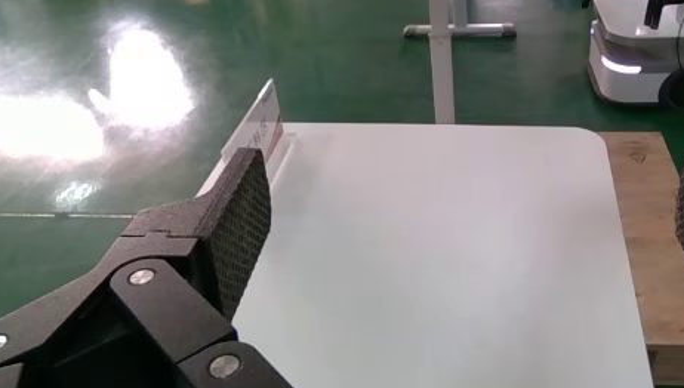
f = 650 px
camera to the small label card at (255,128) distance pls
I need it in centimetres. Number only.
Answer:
93.1
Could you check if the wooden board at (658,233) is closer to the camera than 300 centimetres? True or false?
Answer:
true
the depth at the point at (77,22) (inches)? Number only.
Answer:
138.9
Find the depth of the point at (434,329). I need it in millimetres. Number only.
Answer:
696
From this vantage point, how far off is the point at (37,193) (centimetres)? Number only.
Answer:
239.9
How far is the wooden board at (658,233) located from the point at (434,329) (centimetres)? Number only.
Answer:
97.0
